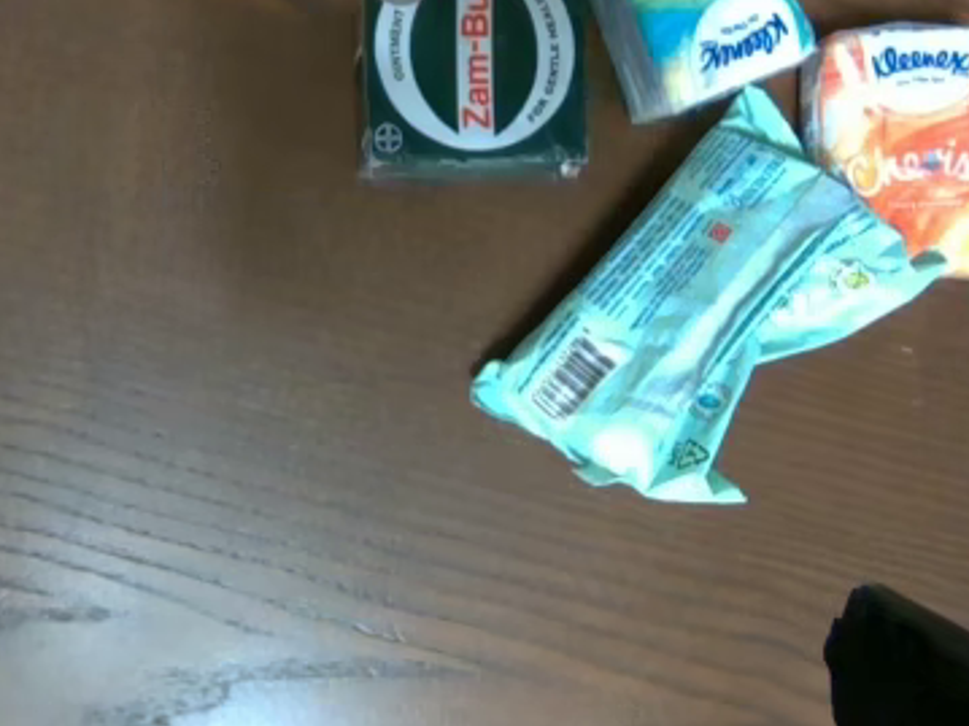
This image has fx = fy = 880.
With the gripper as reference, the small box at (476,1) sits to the right.
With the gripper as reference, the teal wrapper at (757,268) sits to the right.
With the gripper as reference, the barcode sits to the right.
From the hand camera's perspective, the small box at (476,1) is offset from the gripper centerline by 4.7 centimetres up.
